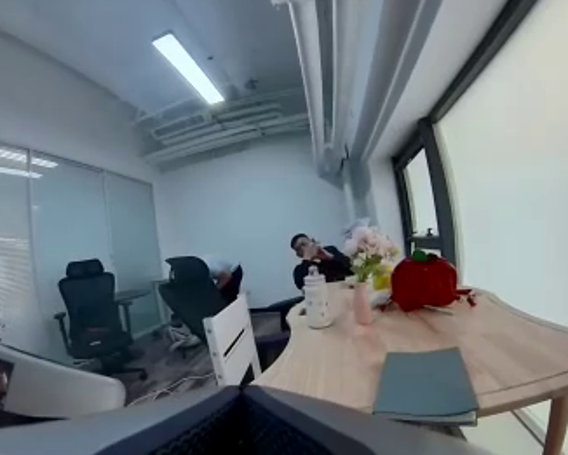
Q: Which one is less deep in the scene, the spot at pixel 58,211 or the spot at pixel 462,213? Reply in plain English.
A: The nearer one is the spot at pixel 462,213.
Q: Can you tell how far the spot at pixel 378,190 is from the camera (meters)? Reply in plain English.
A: I'd say 2.65m.
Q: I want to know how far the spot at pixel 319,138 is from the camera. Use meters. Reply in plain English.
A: The depth is 2.50m.
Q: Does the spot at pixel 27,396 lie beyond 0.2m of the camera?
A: No.
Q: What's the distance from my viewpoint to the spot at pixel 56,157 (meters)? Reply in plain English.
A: Looks like 2.23m.
